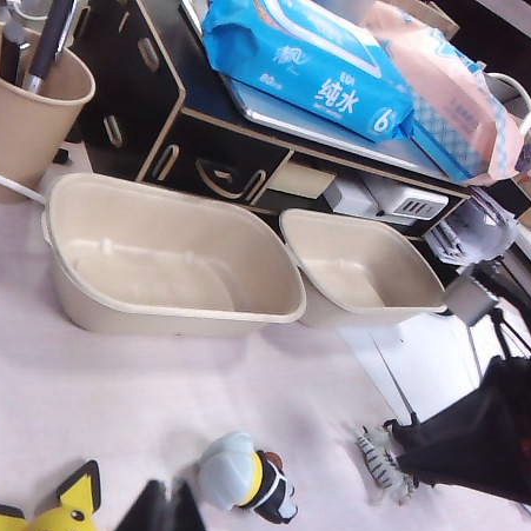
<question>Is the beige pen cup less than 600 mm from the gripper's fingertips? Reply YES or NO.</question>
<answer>YES</answer>
